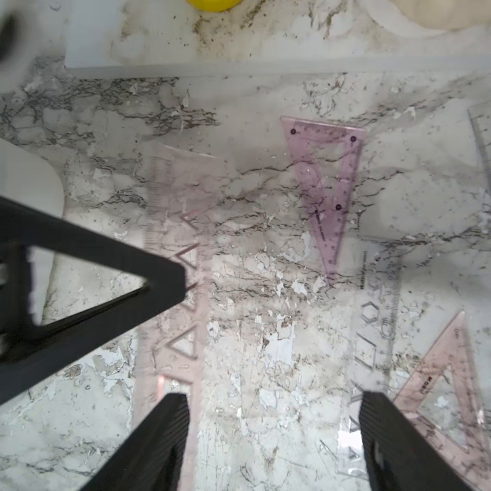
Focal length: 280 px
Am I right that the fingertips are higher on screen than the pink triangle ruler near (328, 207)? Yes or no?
no
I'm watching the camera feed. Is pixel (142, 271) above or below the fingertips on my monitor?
above
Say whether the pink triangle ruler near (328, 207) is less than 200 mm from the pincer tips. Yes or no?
yes
